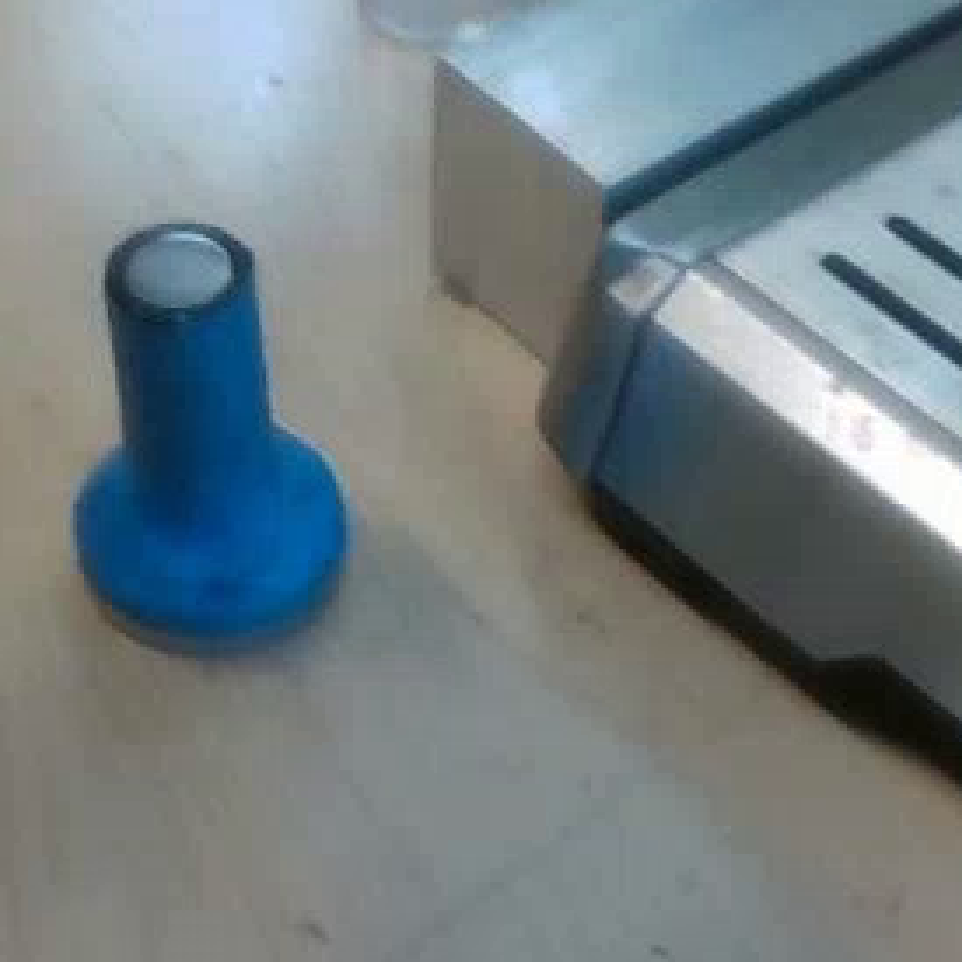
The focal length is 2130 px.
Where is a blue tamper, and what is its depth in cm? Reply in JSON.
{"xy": [208, 522], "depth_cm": 37.2}
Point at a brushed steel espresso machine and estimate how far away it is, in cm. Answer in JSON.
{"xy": [932, 218], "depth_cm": 36.7}
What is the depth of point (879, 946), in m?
0.34
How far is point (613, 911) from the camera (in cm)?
34.9
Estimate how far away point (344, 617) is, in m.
0.39
